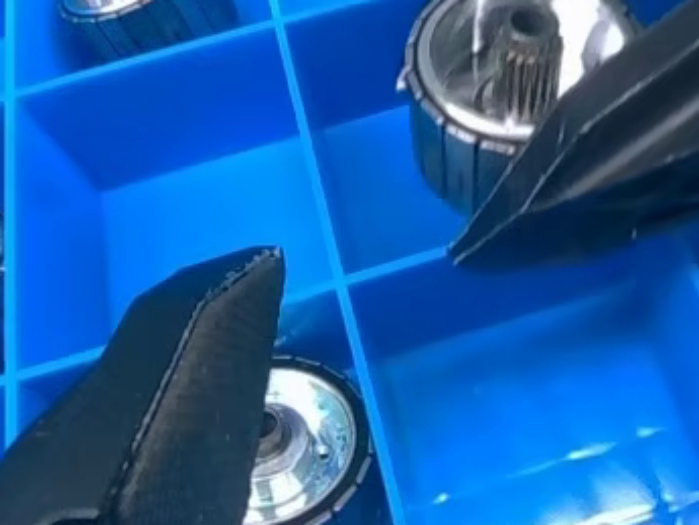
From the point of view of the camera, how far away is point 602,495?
0.135 metres

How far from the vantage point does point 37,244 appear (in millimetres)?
146

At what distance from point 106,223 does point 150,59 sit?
0.041 meters

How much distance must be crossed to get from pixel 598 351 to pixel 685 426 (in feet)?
0.065

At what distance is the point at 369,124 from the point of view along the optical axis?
0.175 m

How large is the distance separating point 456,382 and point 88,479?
92mm

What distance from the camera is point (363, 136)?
0.174 meters

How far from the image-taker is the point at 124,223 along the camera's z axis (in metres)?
0.178

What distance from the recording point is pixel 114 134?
0.168 metres

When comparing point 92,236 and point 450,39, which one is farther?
point 92,236

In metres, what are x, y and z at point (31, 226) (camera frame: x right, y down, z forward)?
(-0.055, -0.007, 0.147)

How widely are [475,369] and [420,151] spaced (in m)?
0.042

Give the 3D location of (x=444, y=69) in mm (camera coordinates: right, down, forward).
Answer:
(15, -31, 127)

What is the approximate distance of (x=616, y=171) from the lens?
9.8cm

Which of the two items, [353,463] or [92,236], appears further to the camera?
[92,236]

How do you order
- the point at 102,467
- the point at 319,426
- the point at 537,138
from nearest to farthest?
the point at 102,467
the point at 537,138
the point at 319,426

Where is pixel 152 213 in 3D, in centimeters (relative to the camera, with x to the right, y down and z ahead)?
(-4.1, -1.1, 17.7)

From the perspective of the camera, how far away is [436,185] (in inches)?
5.43

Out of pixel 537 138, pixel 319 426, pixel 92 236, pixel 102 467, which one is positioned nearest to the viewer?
pixel 102 467

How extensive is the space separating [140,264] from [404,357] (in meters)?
0.060

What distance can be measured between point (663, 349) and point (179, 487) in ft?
0.316

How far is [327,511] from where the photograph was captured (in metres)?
0.121

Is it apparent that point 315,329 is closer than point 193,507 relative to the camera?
No
